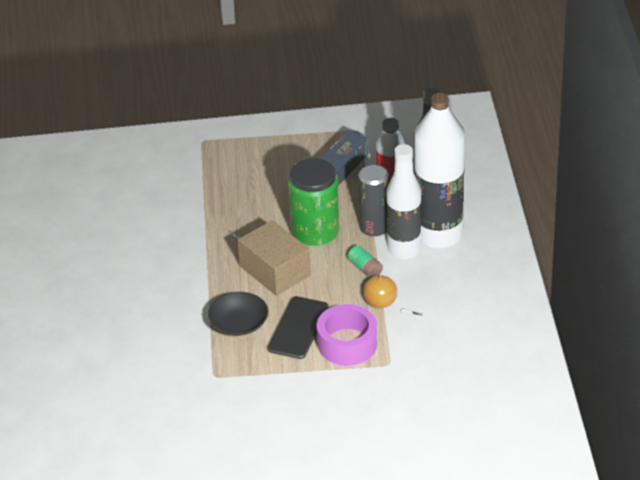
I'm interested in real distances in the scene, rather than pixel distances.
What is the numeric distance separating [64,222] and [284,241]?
0.438 m

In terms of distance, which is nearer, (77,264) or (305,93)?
(77,264)

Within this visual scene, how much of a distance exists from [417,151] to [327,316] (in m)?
0.337

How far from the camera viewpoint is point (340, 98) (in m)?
5.902

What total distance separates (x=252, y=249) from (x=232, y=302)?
0.102 m

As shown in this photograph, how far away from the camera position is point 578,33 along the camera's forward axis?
4349mm

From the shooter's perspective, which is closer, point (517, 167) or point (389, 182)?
point (389, 182)

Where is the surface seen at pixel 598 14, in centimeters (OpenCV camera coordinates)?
(49.6, -40.1, 414.3)

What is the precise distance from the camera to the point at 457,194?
4.149 meters

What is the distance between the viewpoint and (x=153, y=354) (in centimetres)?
403.5

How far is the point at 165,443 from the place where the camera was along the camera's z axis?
3.879 metres

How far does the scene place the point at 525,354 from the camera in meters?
4.010

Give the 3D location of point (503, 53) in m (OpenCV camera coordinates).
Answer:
(0.474, -0.482, 6.020)

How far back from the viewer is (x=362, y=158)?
439.8cm

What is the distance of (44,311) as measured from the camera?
13.526 feet

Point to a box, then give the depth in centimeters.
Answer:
(274, 257), 411.3 centimeters

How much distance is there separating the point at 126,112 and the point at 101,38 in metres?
0.322

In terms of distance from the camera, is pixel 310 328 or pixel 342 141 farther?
pixel 342 141
